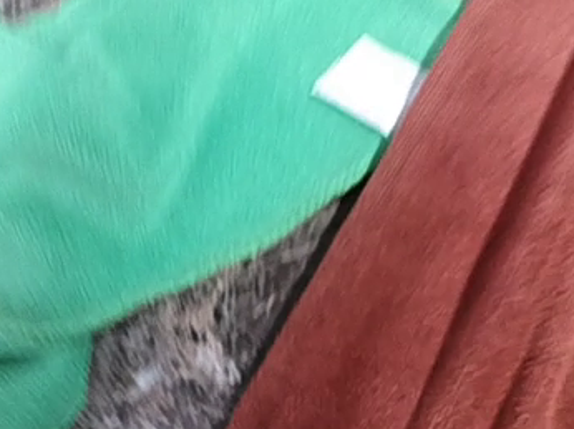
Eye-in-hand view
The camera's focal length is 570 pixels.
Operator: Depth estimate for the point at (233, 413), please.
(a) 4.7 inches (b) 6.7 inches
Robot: b
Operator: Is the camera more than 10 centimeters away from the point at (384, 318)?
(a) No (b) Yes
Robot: b
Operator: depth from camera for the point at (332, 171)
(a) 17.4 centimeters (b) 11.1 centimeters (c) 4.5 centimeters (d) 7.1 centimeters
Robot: a
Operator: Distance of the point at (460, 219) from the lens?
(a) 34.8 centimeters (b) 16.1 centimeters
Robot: b
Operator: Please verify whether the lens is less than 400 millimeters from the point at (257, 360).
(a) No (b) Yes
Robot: b
